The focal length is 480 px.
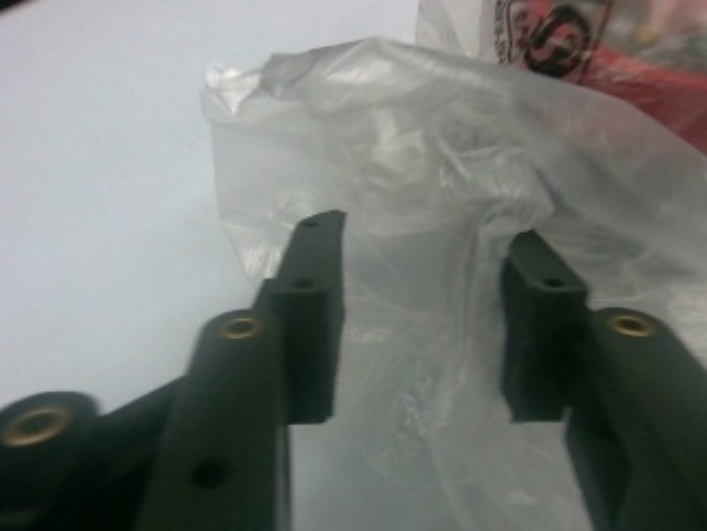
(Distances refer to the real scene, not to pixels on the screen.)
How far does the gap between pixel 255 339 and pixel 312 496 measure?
6.4 cm

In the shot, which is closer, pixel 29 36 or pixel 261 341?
pixel 261 341

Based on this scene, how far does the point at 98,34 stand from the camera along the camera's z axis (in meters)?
0.249

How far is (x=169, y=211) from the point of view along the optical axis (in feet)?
0.579

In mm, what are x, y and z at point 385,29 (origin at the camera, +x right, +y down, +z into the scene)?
(15, -107, 217)

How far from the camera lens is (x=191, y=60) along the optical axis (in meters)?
0.225

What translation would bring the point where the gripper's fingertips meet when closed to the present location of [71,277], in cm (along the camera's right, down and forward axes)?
(-11.1, 0.2, 5.5)

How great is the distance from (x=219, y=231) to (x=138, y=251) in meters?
0.029

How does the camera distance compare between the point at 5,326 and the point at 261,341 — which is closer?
the point at 261,341

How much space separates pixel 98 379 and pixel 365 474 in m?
0.085

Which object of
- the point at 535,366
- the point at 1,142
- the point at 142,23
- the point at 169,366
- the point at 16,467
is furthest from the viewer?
the point at 142,23

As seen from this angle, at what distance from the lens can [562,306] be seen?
0.078 metres

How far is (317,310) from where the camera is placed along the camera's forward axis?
0.265ft

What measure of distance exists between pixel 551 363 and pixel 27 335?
0.514 feet

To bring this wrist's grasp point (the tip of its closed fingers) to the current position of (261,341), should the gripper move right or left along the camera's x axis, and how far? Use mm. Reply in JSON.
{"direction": "left", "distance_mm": 30}

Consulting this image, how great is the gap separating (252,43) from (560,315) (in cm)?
20.1

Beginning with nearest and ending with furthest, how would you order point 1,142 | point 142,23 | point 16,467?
1. point 16,467
2. point 1,142
3. point 142,23

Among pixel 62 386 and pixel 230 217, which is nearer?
pixel 62 386

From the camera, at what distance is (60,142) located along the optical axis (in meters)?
0.206

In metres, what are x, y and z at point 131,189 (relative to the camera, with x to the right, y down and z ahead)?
(-0.084, -0.029, 0.185)

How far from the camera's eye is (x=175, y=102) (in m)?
0.210

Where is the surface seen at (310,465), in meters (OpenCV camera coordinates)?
(-0.011, 0.051, 0.123)

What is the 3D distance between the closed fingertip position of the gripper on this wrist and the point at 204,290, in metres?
0.078

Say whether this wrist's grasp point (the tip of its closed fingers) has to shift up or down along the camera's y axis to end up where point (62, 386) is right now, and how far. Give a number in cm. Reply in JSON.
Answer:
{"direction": "down", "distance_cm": 3.3}

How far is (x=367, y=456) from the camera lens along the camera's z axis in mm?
112

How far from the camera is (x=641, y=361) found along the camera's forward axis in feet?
0.216

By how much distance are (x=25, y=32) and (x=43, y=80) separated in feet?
0.168
